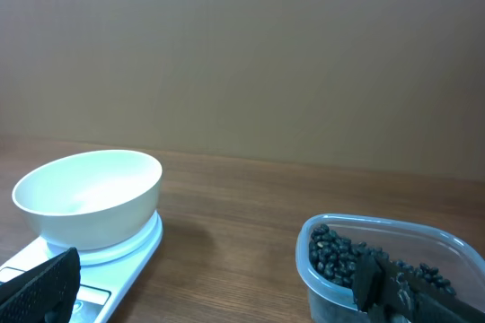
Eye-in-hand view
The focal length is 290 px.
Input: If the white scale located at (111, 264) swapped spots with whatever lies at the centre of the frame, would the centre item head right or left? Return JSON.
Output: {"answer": "left"}
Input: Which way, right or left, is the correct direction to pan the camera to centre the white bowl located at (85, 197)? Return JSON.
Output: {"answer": "left"}
